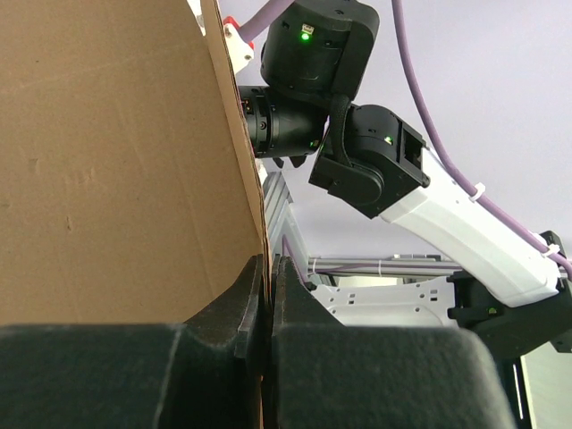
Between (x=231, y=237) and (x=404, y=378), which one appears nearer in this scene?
(x=404, y=378)

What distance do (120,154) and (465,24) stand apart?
0.497 m

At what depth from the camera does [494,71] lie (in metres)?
0.496

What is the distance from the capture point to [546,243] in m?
0.343

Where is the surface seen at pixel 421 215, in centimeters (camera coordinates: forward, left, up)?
(29.5, -11.2, 0.3)

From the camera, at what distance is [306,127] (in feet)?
0.893

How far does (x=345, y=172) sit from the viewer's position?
0.857 feet

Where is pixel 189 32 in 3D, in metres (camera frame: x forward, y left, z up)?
(0.146, 0.042, 0.078)

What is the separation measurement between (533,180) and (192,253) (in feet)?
2.169

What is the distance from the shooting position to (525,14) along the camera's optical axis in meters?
0.440

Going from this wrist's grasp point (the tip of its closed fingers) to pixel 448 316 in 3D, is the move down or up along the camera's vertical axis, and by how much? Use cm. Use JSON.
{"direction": "down", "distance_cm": 9.2}

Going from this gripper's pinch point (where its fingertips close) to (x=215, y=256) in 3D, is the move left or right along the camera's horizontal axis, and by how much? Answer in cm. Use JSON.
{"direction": "left", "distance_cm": 2.5}

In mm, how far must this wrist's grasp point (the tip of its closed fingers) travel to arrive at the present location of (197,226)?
36

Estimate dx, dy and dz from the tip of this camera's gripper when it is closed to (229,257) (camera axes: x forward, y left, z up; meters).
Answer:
(0.003, 0.019, 0.002)

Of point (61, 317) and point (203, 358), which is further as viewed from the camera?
point (61, 317)

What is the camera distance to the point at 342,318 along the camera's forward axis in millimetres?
469

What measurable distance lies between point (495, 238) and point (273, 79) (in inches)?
9.08

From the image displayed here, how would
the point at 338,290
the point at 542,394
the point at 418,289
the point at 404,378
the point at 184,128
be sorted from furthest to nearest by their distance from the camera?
the point at 542,394 > the point at 338,290 > the point at 418,289 > the point at 184,128 > the point at 404,378

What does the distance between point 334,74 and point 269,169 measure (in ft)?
1.629

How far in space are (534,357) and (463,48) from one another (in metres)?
2.841

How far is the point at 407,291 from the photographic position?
0.440 meters

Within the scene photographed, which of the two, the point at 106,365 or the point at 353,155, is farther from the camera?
the point at 353,155

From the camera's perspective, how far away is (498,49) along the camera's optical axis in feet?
1.557

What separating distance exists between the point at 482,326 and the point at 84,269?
1.225 ft

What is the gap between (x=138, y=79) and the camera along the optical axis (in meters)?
0.145

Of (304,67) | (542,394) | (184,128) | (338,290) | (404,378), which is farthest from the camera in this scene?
(542,394)

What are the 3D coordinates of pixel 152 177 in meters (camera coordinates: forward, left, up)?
(0.148, 0.058, 0.018)
